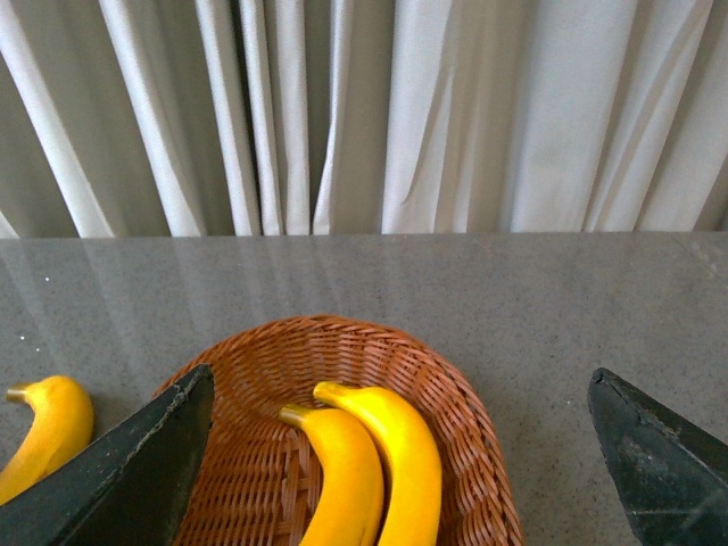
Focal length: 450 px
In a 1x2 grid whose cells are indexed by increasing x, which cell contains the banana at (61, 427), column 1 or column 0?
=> column 0
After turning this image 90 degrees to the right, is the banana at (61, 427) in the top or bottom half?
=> top
